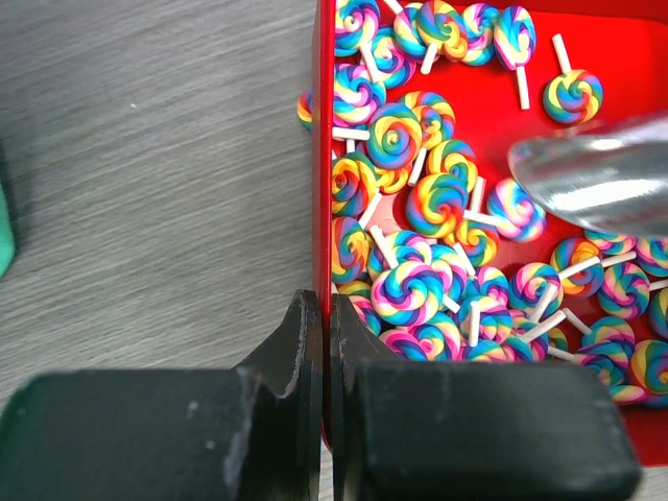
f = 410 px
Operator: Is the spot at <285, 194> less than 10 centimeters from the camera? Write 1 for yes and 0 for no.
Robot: 0
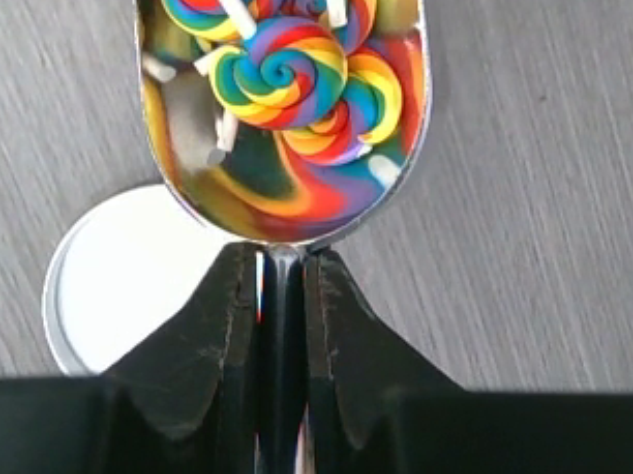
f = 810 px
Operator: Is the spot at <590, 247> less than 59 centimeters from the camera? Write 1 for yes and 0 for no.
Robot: 1
